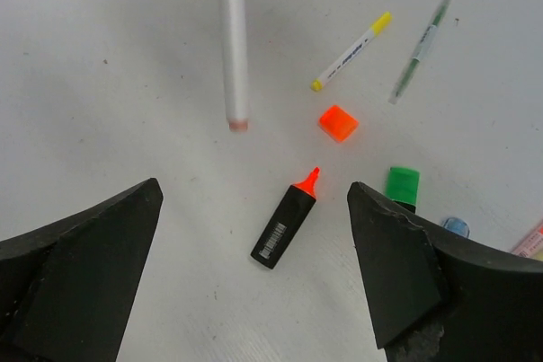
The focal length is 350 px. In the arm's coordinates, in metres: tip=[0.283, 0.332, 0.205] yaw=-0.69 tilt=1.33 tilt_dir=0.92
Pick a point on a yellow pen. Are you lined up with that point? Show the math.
Yellow pen: pixel (380, 24)
Where the gripper would land if lowered straight down: (290, 256)
Gap right in the picture ≈ 0.105 m
Gap up in the picture ≈ 0.242 m
Picture right, in the arm's axes = (cos(yaw), sin(yaw)) = (cos(-0.69), sin(-0.69)) = (0.771, -0.637)
Picture up, in the arm's axes = (-sin(yaw), cos(yaw)) = (0.637, 0.771)
Move = gap right × picture right + gap up × picture up = 0.105 × (0.771, -0.637) + 0.242 × (0.637, 0.771) = (0.235, 0.120) m
New position = tip + move = (0.283, 0.332) + (0.235, 0.120) = (0.518, 0.452) m
Length of the move = √(0.235² + 0.120²) = 0.264 m
Lined up (within 0.02 m)? 0.264 ≥ 0.02, so no
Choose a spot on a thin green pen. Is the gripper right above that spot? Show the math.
Thin green pen: pixel (421, 51)
Where the gripper would land if lowered straight down: (290, 256)
Gap right in the picture ≈ 0.142 m
Gap up in the picture ≈ 0.202 m
Picture right, in the arm's axes = (cos(yaw), sin(yaw)) = (cos(-0.69), sin(-0.69)) = (0.771, -0.637)
Picture up, in the arm's axes = (-sin(yaw), cos(yaw)) = (0.637, 0.771)
Move = gap right × picture right + gap up × picture up = 0.142 × (0.771, -0.637) + 0.202 × (0.637, 0.771) = (0.238, 0.065) m
New position = tip + move = (0.283, 0.332) + (0.238, 0.065) = (0.521, 0.397) m
Length of the move = √(0.238² + 0.065²) = 0.247 m
Lined up (within 0.02 m)? 0.247 ≥ 0.02, so no
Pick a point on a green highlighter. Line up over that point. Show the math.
Green highlighter: pixel (403, 184)
Where the gripper would land if lowered straight down: (290, 256)
Gap right in the picture ≈ 0.102 m
Gap up in the picture ≈ 0.057 m
Picture right, in the arm's axes = (cos(yaw), sin(yaw)) = (cos(-0.69), sin(-0.69)) = (0.771, -0.637)
Picture up, in the arm's axes = (-sin(yaw), cos(yaw)) = (0.637, 0.771)
Move = gap right × picture right + gap up × picture up = 0.102 × (0.771, -0.637) + 0.057 × (0.637, 0.771) = (0.115, -0.021) m
New position = tip + move = (0.283, 0.332) + (0.115, -0.021) = (0.398, 0.311) m
Length of the move = √(0.115² + (-0.021)²) = 0.117 m
Lined up before the move (within 0.02 m)? 0.117 ≥ 0.02, so no
